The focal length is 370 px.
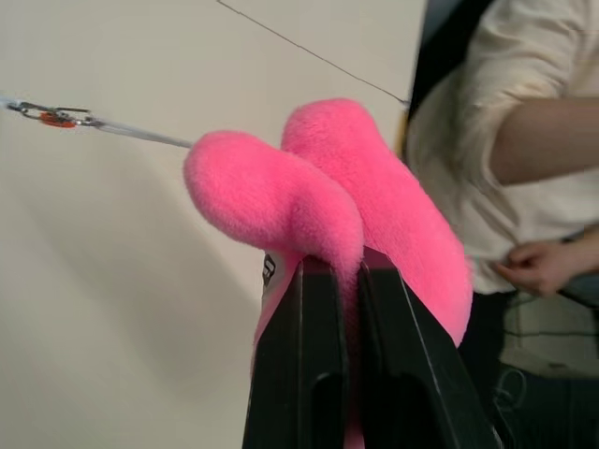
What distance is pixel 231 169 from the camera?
0.256 feet

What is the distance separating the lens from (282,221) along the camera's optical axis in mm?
81

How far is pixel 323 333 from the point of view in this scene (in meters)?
0.061

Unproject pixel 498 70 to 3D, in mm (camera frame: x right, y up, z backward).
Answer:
(272, 205, -487)

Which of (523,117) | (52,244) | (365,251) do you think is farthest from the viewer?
(523,117)

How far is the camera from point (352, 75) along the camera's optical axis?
0.395 m

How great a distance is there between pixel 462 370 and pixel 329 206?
40 millimetres

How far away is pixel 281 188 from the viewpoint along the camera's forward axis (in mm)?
81

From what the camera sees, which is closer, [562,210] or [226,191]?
[226,191]

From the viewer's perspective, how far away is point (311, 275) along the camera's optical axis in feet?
0.238

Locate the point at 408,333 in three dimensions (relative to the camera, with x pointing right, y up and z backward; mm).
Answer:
(20, -19, -63)

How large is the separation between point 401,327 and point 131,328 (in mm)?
188

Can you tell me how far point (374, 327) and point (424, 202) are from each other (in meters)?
0.053

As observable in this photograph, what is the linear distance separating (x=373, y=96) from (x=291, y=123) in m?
0.324

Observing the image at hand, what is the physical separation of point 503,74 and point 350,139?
1.603 feet

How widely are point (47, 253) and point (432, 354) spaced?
224mm

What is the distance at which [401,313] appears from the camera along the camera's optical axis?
66 mm

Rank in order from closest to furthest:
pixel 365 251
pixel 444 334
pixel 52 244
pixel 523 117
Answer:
pixel 444 334, pixel 365 251, pixel 52 244, pixel 523 117

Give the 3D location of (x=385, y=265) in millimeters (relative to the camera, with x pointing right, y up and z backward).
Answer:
(20, -9, -82)

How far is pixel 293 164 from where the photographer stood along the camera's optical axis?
0.087m

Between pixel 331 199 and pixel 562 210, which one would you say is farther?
pixel 562 210

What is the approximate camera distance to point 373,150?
10.7 cm

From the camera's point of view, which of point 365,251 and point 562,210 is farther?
point 562,210
